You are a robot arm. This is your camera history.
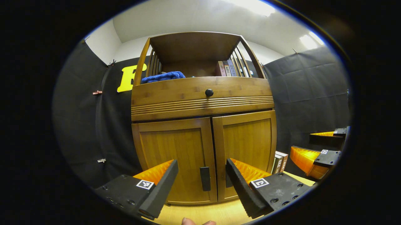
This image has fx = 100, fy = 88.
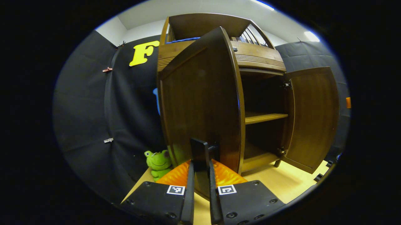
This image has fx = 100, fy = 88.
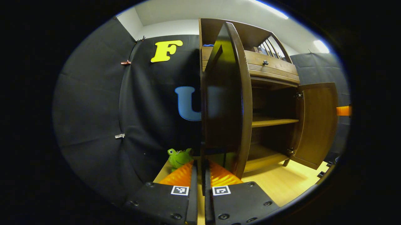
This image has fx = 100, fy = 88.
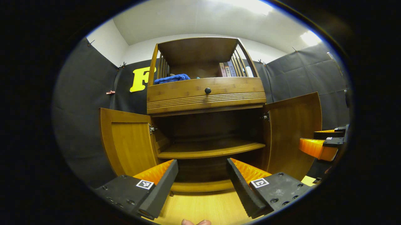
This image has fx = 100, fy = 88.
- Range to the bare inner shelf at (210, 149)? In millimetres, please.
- 478 millimetres
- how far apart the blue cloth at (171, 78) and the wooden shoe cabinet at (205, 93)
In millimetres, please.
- 211 millimetres
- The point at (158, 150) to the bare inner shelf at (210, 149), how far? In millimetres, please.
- 264 millimetres
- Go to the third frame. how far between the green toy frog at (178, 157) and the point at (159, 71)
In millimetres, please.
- 764 millimetres
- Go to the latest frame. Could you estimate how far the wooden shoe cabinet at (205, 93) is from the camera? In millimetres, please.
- 421 millimetres
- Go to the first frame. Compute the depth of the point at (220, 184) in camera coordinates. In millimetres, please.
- 312 millimetres
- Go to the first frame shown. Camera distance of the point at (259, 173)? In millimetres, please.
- 80 millimetres
